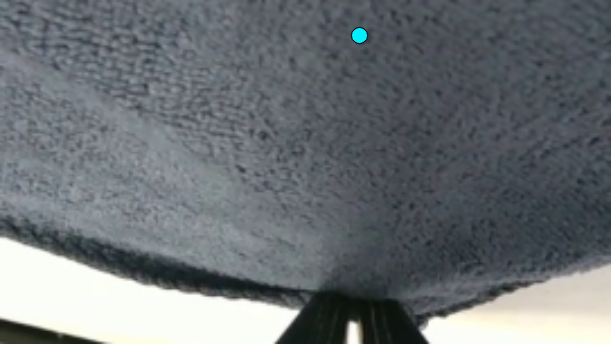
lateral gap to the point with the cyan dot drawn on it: Right 0.003 m.
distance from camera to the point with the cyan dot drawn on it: 0.068 m.
